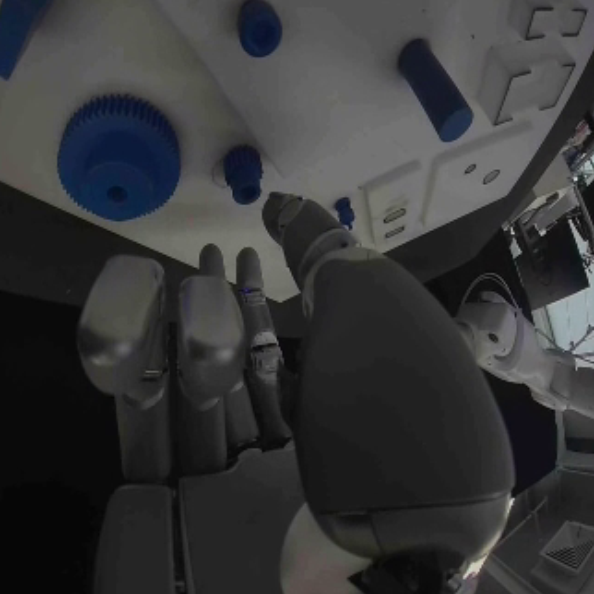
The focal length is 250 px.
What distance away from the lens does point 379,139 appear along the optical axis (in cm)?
14.7

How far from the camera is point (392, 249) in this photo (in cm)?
34.3

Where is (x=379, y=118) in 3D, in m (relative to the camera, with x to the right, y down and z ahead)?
(0.043, -0.077, 0.115)

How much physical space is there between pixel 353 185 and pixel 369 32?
0.114m

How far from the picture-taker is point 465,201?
25.4 cm

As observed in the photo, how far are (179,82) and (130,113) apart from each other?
0.023 meters

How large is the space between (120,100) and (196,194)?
0.229ft

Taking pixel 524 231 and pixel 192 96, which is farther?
pixel 524 231

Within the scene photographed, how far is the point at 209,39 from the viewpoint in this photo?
0.209 ft

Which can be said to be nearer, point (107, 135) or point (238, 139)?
point (107, 135)

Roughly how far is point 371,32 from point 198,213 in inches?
5.28

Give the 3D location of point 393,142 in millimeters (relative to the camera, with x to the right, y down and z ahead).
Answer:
(67, -87, 153)

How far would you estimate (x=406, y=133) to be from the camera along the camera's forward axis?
0.147 meters

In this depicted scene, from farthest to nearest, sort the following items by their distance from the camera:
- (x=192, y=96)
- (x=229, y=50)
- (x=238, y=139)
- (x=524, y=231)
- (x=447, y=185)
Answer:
(x=524, y=231) > (x=447, y=185) > (x=238, y=139) > (x=192, y=96) > (x=229, y=50)

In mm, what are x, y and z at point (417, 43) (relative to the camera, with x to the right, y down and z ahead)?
(51, -89, 78)

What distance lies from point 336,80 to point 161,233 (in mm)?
140

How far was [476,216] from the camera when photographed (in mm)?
324

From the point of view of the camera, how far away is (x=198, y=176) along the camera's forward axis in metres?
0.132

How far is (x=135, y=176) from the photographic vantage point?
92 millimetres

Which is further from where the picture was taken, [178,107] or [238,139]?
[238,139]

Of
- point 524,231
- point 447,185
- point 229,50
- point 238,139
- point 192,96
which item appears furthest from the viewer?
point 524,231

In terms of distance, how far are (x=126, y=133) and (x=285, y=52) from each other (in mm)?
70

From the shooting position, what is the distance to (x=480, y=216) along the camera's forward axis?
33.1cm
